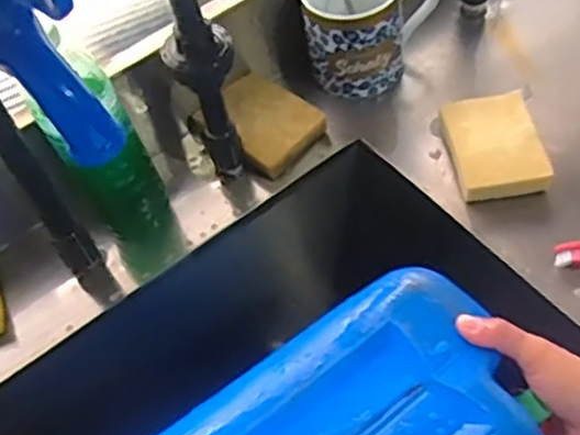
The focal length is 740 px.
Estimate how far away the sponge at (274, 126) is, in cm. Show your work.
Edge pixels: (232, 82), (302, 156)
Physical span ~ 9.3 cm
Span in pixels = sqrt((302 - 232)**2 + (156 - 82)**2) = 102 px
Distance from the camera = focal length * physical span / span in pixels = 740 * 9.3 / 102 = 67.5 cm
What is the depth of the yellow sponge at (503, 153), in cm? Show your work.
Edge pixels: (486, 97), (507, 198)
Physical span ~ 9.1 cm
Span in pixels = sqrt((507 - 486)**2 + (198 - 97)**2) = 103 px
Distance from the camera = focal length * physical span / span in pixels = 740 * 9.1 / 103 = 65.4 cm
